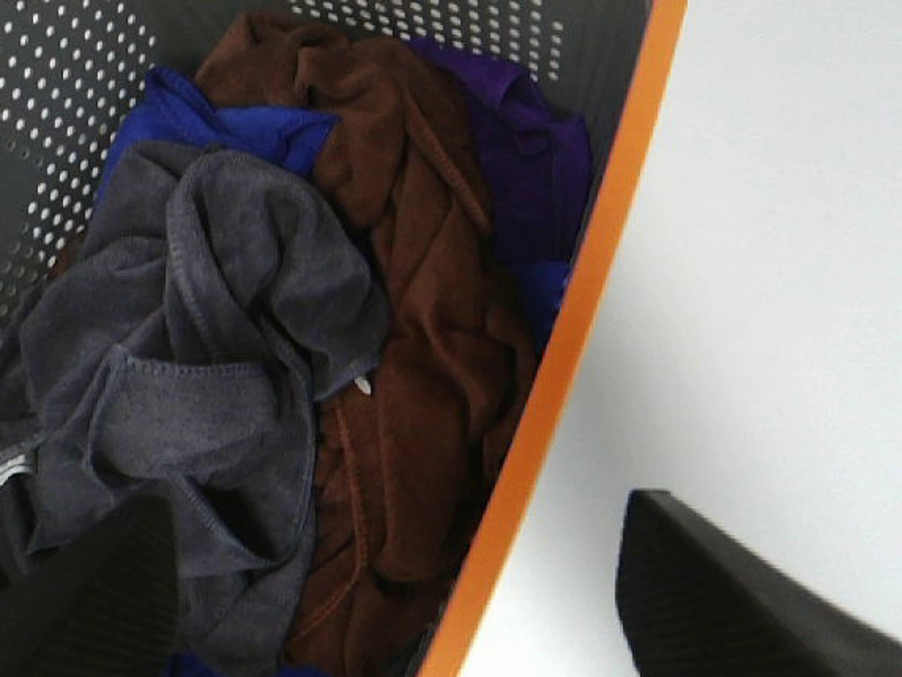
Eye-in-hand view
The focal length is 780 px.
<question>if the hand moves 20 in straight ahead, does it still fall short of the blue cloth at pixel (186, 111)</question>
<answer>No.</answer>
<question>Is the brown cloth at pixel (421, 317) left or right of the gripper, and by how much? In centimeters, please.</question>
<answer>Right 1.5 cm.</answer>
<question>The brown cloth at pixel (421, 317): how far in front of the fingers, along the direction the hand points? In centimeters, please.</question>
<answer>21.2 cm.</answer>
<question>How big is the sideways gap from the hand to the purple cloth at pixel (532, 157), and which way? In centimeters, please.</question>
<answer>Right 7.4 cm.</answer>
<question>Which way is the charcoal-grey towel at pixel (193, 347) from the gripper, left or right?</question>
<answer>Left.</answer>
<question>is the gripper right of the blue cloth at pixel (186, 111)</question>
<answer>Yes.</answer>
